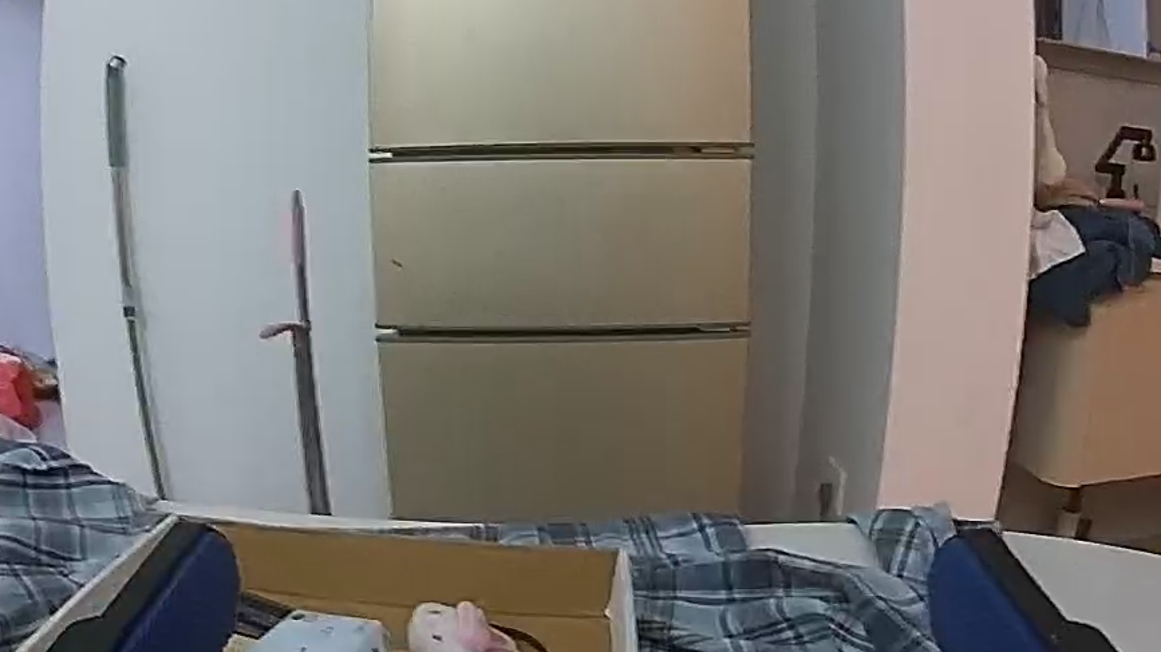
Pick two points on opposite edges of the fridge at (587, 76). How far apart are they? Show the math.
Actual span ≈ 51.6 cm
Edge pixels: (372, 76), (749, 76)
Span in the image = 749 - 372 = 377 px
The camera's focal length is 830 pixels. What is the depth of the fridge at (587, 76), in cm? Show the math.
Depth = focal length · actual span / span in the image = 830 · 51.6 / 377 = 113.6 cm
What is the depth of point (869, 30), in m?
1.298
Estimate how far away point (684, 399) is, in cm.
115.2
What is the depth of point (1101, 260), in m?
1.156
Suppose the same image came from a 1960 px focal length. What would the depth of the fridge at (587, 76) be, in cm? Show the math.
Depth = focal length · actual span / span in the image = 1960 · 51.6 / 377 = 268.3 cm
